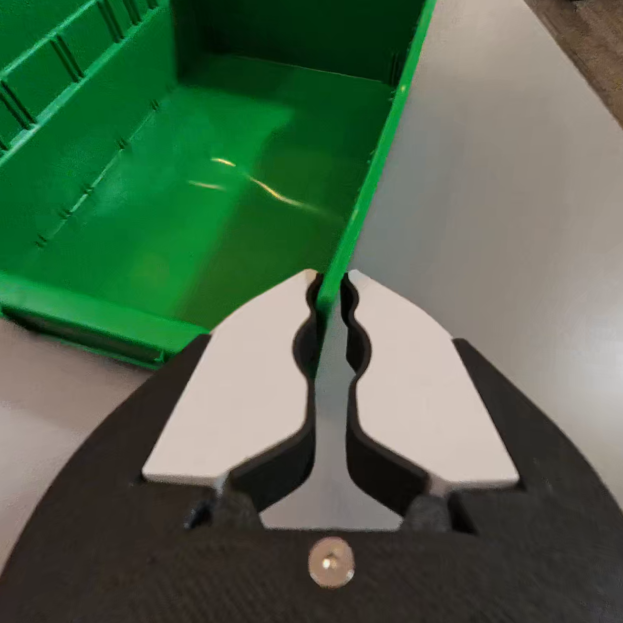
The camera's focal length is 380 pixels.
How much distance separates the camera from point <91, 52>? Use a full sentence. Point <91, 52> has a depth from the camera of 239 mm.
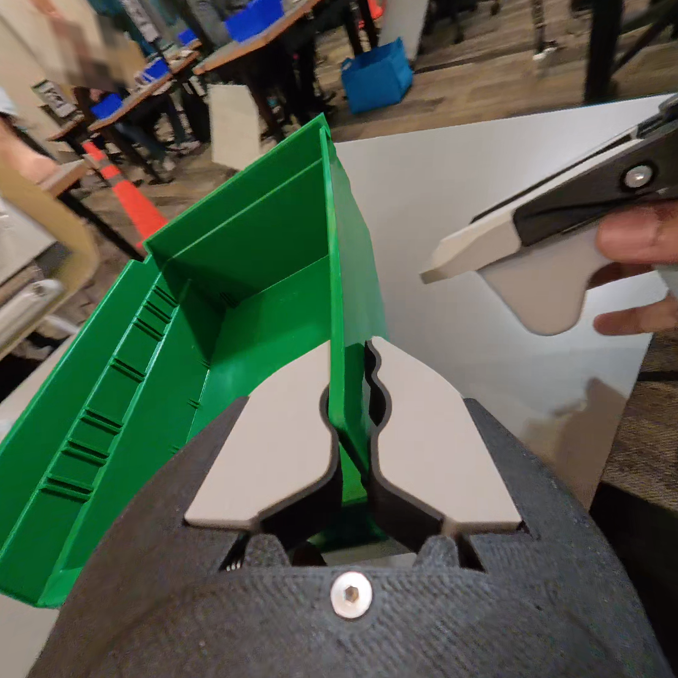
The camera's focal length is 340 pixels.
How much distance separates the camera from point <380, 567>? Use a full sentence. Point <380, 567> has a depth from the camera of 199 mm.
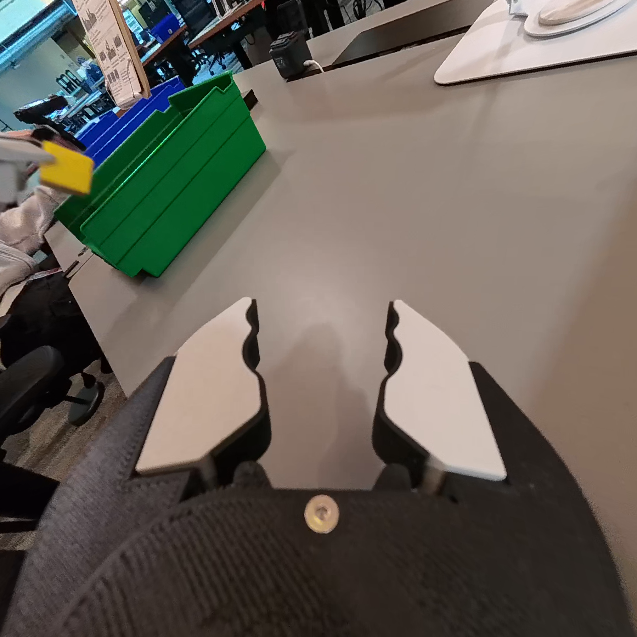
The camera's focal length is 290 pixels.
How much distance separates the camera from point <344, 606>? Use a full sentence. Point <344, 606> has a depth from the camera of 41 mm.
